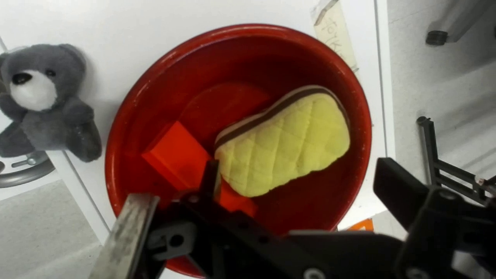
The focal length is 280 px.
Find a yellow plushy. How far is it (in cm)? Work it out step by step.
Location: (285, 143)
Opposite edges: (264, 111), (293, 179)
Size in the image = √((293 - 264)² + (179 - 111)²) = 74 px
Physical size ≈ 4.7 cm
Distance = focal length × physical size / size in the image = 280 × 4.7 / 74 = 17.8 cm
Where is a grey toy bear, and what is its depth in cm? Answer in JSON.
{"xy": [50, 100], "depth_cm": 14.1}
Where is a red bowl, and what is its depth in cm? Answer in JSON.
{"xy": [232, 97], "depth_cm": 20.5}
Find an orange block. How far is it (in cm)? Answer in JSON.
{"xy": [180, 154], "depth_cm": 17.6}
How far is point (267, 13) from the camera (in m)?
0.194
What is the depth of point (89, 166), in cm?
19.5
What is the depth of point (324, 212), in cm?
19.8
